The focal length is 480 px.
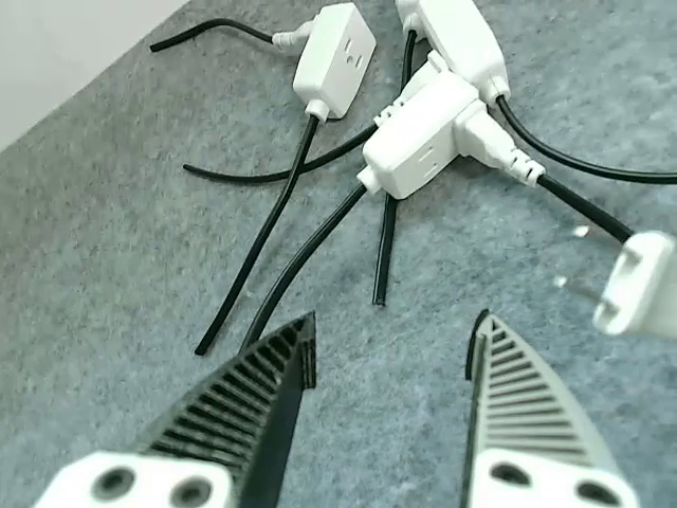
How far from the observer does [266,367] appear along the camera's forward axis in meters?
0.105

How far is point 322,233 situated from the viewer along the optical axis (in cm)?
20.0

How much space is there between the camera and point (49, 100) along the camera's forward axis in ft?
1.207

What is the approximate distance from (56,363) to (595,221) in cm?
27.6

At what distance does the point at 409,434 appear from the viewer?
0.571ft

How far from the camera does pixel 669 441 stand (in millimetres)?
144

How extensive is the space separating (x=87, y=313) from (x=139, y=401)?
71mm

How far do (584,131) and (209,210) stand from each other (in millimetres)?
183

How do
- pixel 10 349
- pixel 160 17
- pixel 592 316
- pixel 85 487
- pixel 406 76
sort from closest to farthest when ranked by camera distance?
pixel 85 487 < pixel 592 316 < pixel 406 76 < pixel 10 349 < pixel 160 17

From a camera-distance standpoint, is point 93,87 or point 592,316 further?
point 93,87

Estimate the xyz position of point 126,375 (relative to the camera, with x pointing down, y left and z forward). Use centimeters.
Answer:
(6.1, 10.7, 24.3)

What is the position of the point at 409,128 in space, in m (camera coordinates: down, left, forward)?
(-0.049, -0.028, 0.188)

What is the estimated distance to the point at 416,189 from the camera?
20.2 centimetres

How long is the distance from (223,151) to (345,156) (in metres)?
0.079

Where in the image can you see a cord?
[457, 32]

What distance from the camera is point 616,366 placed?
157 millimetres

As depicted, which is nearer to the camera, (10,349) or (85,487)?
(85,487)

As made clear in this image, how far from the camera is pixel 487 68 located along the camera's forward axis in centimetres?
19.0
